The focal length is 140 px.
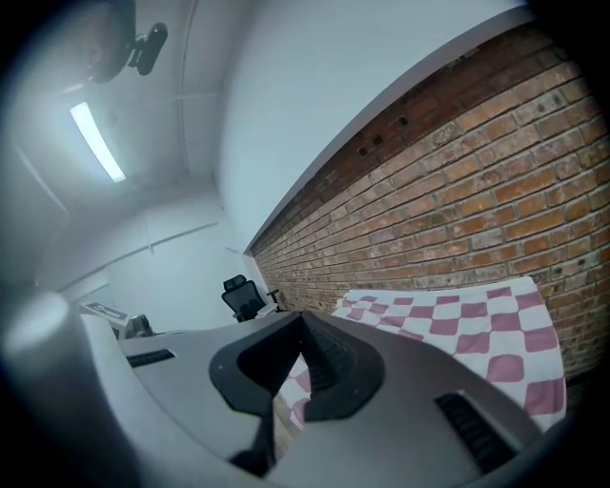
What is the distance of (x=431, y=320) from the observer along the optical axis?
1.084 feet

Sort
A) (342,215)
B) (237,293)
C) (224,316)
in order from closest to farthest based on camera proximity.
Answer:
(342,215) → (237,293) → (224,316)

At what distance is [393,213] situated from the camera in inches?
20.01

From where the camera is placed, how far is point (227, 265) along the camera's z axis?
2254 mm

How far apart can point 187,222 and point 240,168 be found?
170.8 cm

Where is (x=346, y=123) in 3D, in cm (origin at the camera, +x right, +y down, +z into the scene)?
(13.2, -38.8, 38.3)

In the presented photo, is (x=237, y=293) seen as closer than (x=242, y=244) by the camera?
Yes

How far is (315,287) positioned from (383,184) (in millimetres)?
904

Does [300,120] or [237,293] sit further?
[237,293]

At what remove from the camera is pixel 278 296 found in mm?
2038

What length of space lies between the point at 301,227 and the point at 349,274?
0.454 meters

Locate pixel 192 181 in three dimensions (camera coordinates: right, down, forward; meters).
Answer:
(-2.150, -1.149, 2.191)

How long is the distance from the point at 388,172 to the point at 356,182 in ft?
0.473

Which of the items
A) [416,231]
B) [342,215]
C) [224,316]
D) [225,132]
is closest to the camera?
[416,231]

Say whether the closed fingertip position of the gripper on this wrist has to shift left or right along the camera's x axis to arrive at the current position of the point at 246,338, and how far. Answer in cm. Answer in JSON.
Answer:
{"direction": "left", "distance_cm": 2.0}

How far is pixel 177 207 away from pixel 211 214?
63.9cm

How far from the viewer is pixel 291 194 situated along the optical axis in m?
0.834

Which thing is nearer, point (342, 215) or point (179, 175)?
point (342, 215)

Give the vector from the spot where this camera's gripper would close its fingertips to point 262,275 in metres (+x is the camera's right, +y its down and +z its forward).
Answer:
(-0.728, 0.518, 2.252)

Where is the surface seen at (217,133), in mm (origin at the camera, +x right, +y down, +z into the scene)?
(-1163, -1434, 1463)

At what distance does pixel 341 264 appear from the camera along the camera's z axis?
2.709 feet

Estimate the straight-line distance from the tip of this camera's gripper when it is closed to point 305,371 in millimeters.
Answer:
455

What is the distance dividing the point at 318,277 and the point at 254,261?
1.694 meters

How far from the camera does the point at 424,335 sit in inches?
11.82

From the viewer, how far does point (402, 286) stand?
22.11 inches

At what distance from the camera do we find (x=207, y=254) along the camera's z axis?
6.986 feet

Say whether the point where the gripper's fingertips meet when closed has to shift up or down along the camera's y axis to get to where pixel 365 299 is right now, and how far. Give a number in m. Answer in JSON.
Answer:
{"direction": "down", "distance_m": 0.232}
